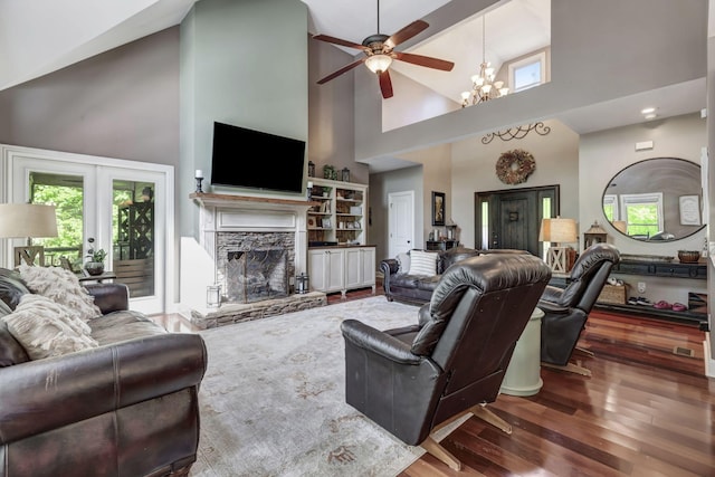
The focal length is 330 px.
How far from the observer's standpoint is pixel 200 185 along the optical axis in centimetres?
430

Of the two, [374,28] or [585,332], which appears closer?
[585,332]

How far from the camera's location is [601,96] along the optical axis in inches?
149

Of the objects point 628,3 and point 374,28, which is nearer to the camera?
point 628,3

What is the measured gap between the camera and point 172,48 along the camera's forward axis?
4.77 meters

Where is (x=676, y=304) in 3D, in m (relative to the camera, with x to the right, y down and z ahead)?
(4.09, 0.85, 4.21)

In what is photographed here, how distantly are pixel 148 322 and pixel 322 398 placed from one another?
1424 mm

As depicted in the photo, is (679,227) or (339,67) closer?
(679,227)

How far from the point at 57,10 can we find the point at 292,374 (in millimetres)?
4290

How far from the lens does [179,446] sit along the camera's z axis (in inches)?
56.9

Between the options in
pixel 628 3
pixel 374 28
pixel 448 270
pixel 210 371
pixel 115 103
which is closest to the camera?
pixel 448 270

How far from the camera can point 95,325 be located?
7.75 ft

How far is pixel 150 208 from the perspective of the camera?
471cm

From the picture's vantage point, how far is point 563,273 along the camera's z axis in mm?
4957

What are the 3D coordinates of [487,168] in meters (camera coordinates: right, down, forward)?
(3.07, -1.66, 7.72)

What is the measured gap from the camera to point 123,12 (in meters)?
3.52

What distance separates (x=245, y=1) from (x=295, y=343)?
4.88 m

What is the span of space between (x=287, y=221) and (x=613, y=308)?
4.90 metres

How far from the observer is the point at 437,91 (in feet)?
26.9

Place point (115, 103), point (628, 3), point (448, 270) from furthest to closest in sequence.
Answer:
point (115, 103), point (628, 3), point (448, 270)

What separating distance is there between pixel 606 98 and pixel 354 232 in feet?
15.6

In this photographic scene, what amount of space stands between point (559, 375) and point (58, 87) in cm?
606

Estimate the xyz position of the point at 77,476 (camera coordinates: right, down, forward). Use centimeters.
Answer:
(-106, 90, 124)
